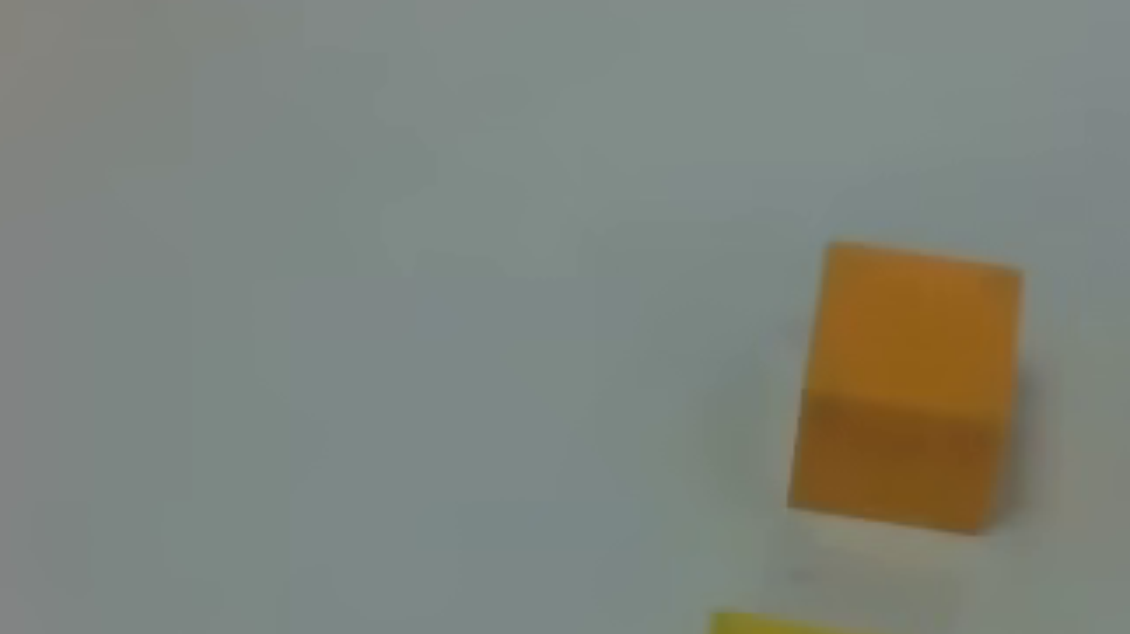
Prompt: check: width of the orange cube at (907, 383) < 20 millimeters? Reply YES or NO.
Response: NO.

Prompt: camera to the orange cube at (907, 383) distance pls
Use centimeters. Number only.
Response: 41.5

